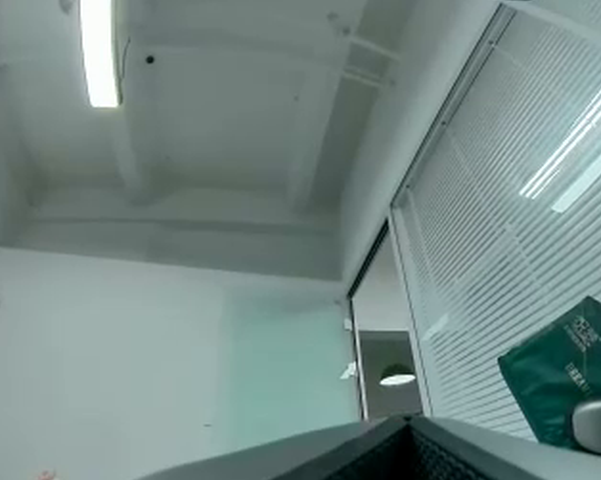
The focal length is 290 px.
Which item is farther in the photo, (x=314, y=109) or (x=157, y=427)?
(x=314, y=109)

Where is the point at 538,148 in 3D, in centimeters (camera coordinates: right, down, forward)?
(59.2, -27.2, 57.6)

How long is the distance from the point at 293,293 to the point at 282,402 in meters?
0.803

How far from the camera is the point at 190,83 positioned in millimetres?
2203

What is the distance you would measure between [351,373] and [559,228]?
1.733 meters

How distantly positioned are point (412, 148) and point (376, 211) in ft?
1.754

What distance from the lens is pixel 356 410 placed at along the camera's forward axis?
67.82 inches

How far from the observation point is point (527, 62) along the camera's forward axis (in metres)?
0.640

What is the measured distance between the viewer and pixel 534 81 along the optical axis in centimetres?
60.5

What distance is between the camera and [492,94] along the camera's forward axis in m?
0.810

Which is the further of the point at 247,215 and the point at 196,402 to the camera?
the point at 247,215

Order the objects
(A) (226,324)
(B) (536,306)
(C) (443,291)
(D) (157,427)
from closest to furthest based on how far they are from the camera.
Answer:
1. (B) (536,306)
2. (C) (443,291)
3. (D) (157,427)
4. (A) (226,324)

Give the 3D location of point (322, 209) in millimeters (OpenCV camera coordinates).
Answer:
(216, -314, 3012)

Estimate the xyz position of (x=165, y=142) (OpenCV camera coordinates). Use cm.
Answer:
(-119.7, -84.5, 260.3)

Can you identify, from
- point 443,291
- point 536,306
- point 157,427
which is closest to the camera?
point 536,306

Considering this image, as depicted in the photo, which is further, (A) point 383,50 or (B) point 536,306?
(A) point 383,50

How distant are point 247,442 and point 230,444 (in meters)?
0.107

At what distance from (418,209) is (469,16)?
3.071 feet

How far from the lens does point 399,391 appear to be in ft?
12.870

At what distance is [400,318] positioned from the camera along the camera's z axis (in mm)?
2354

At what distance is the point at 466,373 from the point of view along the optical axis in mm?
715

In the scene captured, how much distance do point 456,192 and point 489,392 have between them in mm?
718

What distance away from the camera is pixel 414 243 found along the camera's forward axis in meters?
1.224
